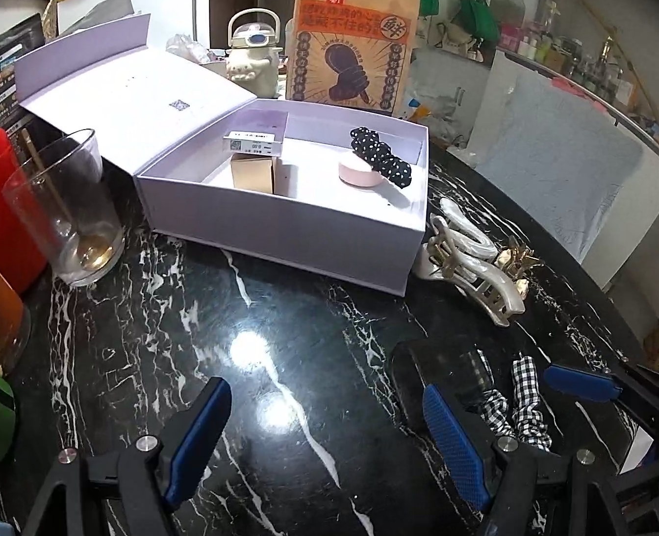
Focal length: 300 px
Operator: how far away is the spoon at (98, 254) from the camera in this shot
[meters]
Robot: Maybe 0.185 meters.
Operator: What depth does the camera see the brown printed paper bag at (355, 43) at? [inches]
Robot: The depth is 11.7 inches.
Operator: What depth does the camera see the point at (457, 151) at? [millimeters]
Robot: Close to 1536 millimeters.
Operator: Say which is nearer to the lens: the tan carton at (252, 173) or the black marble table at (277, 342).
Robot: The nearer one is the black marble table.
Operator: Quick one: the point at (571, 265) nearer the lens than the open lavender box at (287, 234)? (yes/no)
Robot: no
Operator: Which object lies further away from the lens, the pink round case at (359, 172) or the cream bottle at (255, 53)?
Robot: I think the cream bottle.
